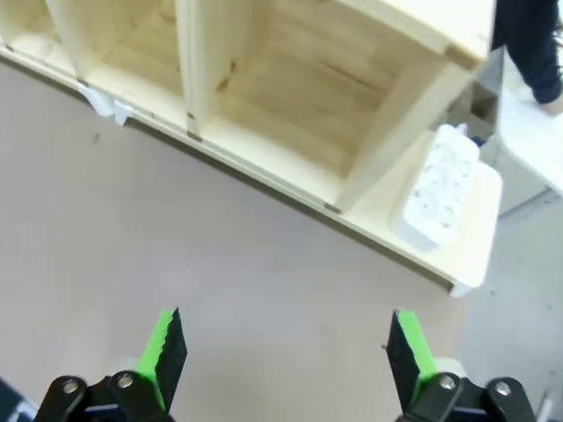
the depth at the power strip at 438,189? approximately 0.448 m
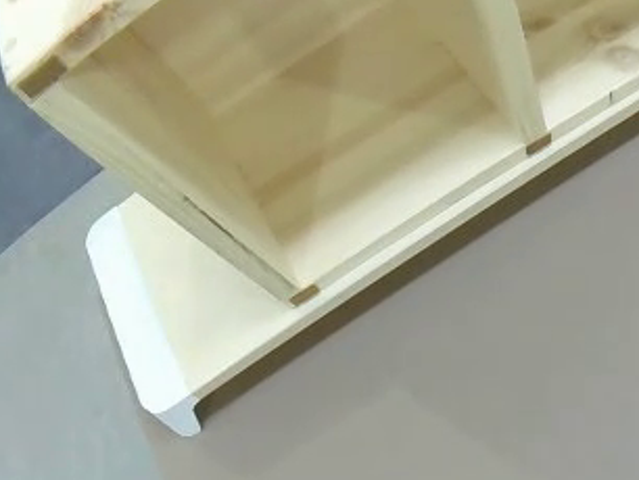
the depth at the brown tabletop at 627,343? approximately 0.483 m
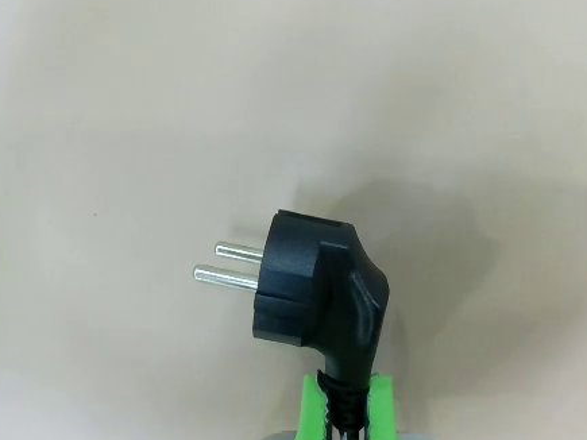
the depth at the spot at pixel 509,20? approximately 0.137 m
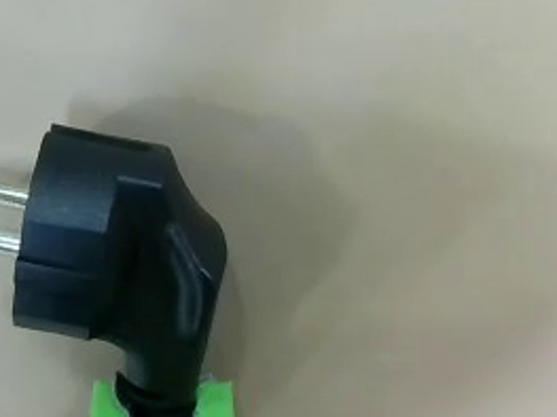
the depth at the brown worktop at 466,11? approximately 0.143 m
